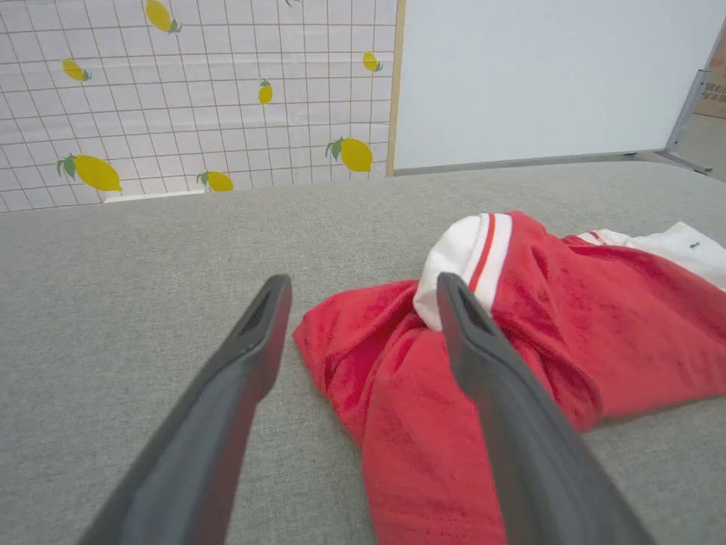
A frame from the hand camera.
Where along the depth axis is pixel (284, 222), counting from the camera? 32.1 centimeters
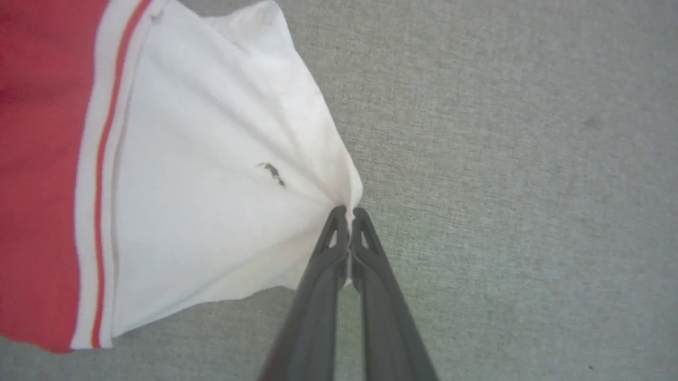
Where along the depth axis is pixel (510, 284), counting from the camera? 12.4 centimeters
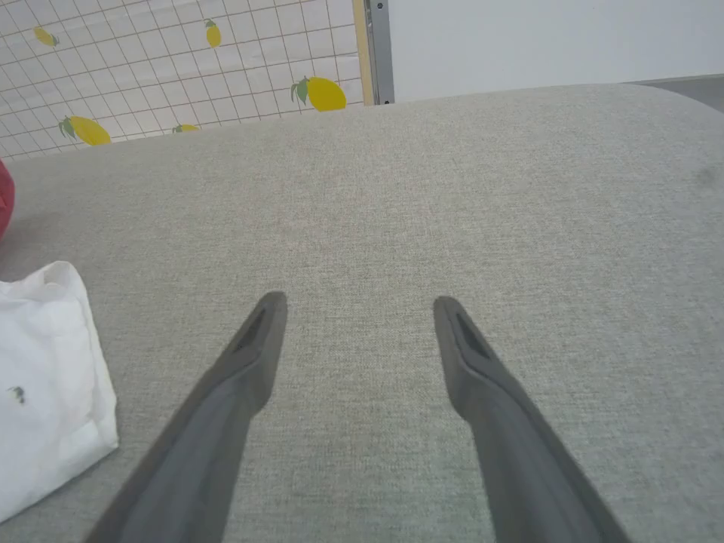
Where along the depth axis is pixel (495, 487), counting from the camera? 7.0 centimeters
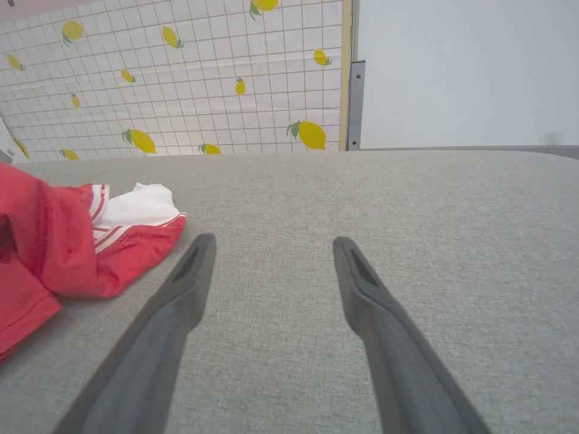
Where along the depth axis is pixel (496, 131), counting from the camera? 102.2 centimeters
